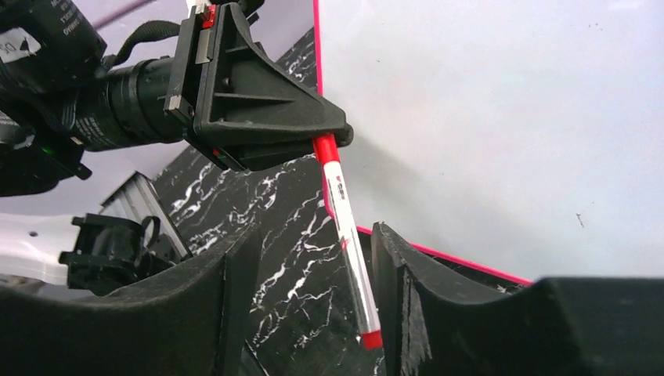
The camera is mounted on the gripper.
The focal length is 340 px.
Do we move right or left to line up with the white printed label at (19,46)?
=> Left
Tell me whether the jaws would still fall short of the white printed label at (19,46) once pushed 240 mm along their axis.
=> No
